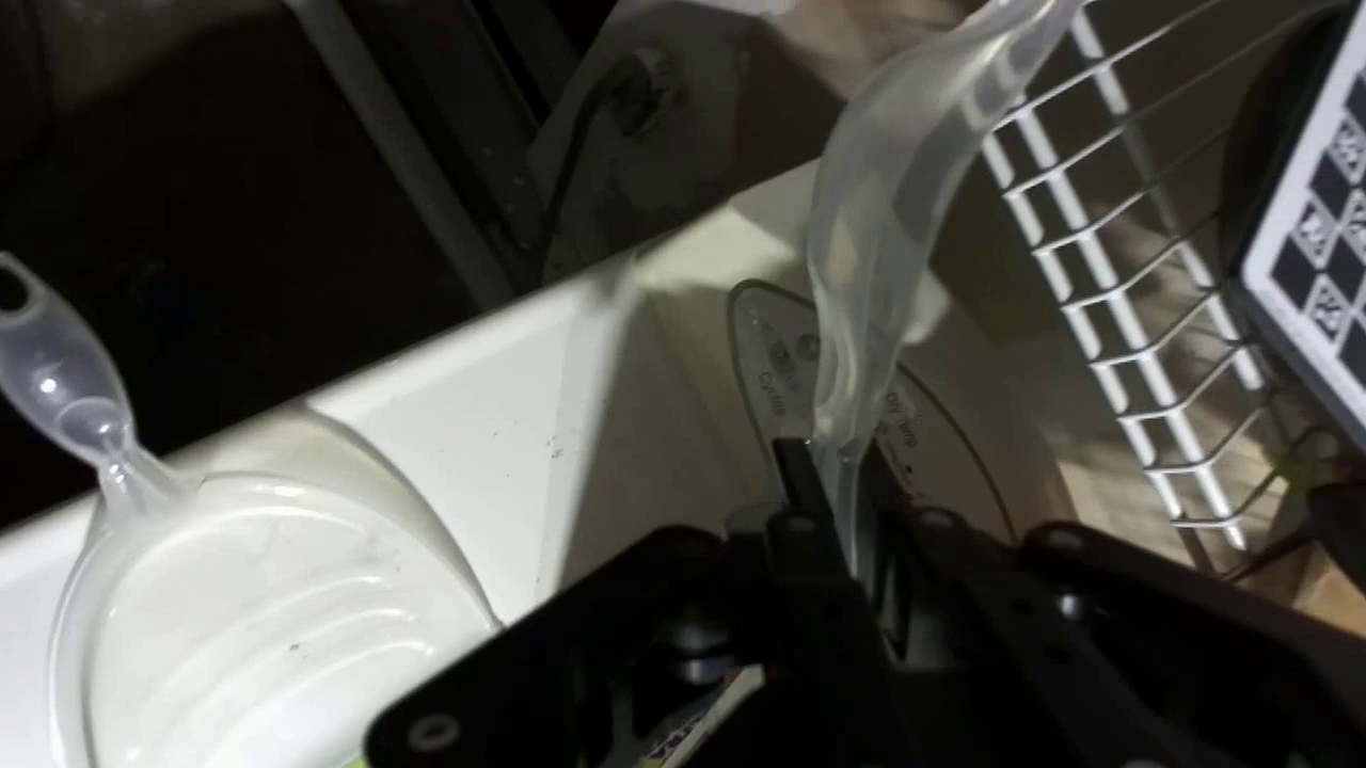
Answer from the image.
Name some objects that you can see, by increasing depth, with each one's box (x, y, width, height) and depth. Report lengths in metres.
1. black white checkered board: [1240, 5, 126, 440]; 0.252 m
2. clear plastic scoop: [0, 253, 495, 515]; 0.413 m

